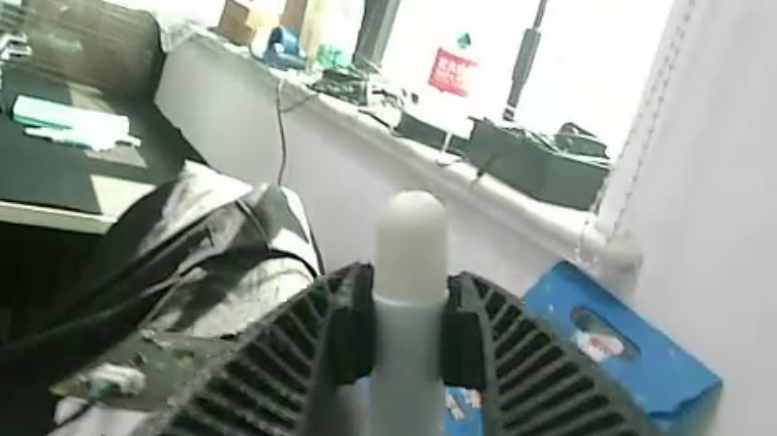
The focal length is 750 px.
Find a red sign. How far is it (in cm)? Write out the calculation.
Position in the image: (451, 72)
Opposite edges: (432, 67), (471, 79)
Size in the image = √((471 − 432)² + (79 − 67)²) = 41 px
Physical size ≈ 5.1 cm
Distance = focal length × physical size / size in the image = 750 × 5.1 / 41 = 93.3 cm
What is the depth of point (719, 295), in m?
0.533
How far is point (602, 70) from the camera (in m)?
0.821
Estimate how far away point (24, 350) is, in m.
0.818
